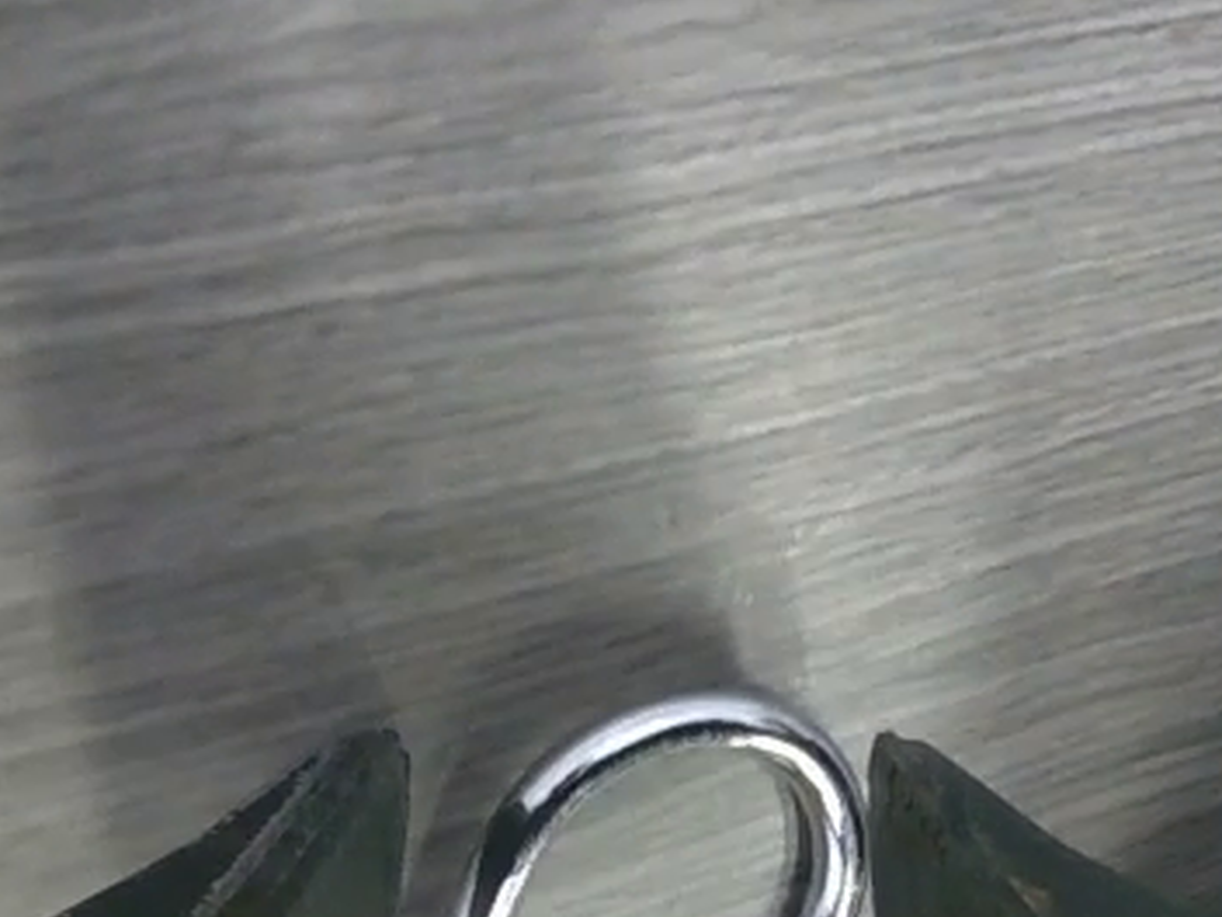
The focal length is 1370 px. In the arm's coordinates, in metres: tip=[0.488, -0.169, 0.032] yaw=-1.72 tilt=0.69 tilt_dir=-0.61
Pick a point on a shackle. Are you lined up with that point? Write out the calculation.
Shackle: at (744, 720)
Where the gripper would land if lowered straight down: (597, 713)
Offset right in the image ~ 0.018 m
Offset up in the image ~ -0.002 m
Image right, in the arm's axes = (cos(yaw), sin(yaw)) = (cos(-1.72), sin(-1.72)) = (-0.149, -0.989)
Image up, in the arm's axes = (-sin(yaw), cos(yaw)) = (0.989, -0.149)
Move = offset right * image right + offset up * image up = 0.018 * (-0.149, -0.989) + (-0.002) * (0.989, -0.149) = (-0.005, -0.018) m
Target = tip + move = (0.488, -0.169) + (-0.005, -0.018) = (0.483, -0.187) m
Length of the move = sqrt((-0.005)**2 + (-0.018)**2) = 0.019 m
Lined up (within 0.02 m)? 0.019 < 0.02, so yes
